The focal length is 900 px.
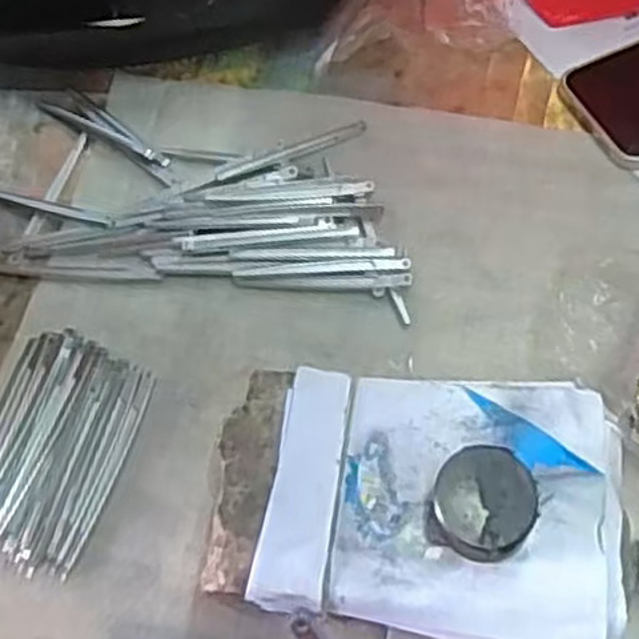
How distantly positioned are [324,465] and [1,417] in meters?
0.157

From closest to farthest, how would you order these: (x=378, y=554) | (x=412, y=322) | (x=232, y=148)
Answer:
(x=378, y=554) → (x=412, y=322) → (x=232, y=148)

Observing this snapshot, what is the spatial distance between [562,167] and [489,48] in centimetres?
8.9

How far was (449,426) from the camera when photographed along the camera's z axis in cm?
38.3

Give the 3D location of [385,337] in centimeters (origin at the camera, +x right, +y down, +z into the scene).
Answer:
(3.3, 0.7, 44.4)

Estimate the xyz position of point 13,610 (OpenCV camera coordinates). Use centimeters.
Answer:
(-12.3, 11.4, 39.9)

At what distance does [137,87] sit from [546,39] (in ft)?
0.807

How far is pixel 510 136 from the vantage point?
488 mm

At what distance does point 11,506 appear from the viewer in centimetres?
41.5

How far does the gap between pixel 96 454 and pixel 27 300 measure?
94 mm

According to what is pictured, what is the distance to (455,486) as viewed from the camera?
14.03 inches

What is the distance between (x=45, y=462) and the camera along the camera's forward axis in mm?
422

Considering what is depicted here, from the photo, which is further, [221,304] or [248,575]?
[221,304]

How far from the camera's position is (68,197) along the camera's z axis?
1.604ft

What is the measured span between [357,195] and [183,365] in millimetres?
125

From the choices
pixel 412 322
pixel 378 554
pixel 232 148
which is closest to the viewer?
pixel 378 554

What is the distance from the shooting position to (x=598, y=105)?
0.533 meters

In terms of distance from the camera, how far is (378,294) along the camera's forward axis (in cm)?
45.0

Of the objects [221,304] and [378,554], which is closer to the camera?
[378,554]

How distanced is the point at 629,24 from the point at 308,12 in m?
0.197

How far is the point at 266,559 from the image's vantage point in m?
0.367

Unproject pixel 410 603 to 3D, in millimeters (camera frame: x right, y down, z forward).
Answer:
(35, 103, 359)
